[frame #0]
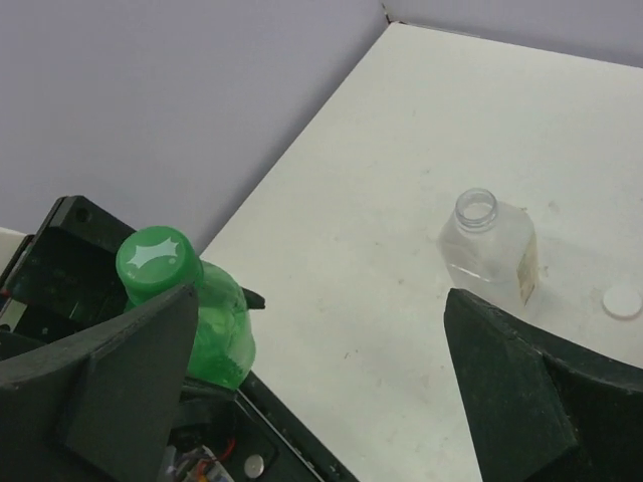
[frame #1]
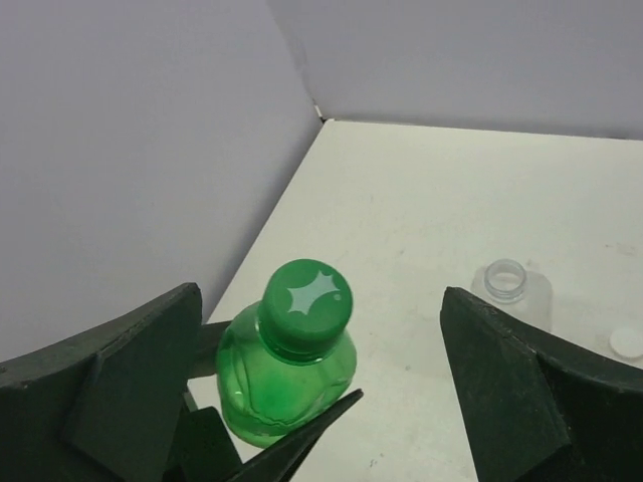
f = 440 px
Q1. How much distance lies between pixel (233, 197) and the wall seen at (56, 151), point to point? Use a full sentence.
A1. The distance of pixel (233, 197) from the wall seen at (56, 151) is about 311 millimeters.

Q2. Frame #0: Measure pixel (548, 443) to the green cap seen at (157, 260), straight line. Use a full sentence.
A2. Going straight from pixel (548, 443) to the green cap seen at (157, 260) covers 142 millimeters.

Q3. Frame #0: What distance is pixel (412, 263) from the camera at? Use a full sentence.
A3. The distance from the camera to pixel (412, 263) comes out to 636 millimeters.

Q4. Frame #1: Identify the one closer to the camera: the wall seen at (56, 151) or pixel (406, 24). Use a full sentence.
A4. Between the wall seen at (56, 151) and pixel (406, 24), the one more in the foreground is the wall seen at (56, 151).

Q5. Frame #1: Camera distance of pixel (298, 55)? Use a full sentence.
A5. The estimated depth of pixel (298, 55) from the camera is 847 millimeters.

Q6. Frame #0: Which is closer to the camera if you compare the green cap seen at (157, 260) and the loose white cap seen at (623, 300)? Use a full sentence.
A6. When the green cap seen at (157, 260) and the loose white cap seen at (623, 300) are compared by distance to the camera, the closer is the green cap.

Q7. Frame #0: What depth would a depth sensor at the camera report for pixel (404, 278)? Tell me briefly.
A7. The distance between the lens and pixel (404, 278) is 631 millimeters.

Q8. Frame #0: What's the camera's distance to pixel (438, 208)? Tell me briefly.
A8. From the lens, pixel (438, 208) is about 658 millimeters away.

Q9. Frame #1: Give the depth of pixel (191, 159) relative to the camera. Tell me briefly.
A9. Pixel (191, 159) sits 693 millimeters from the camera.

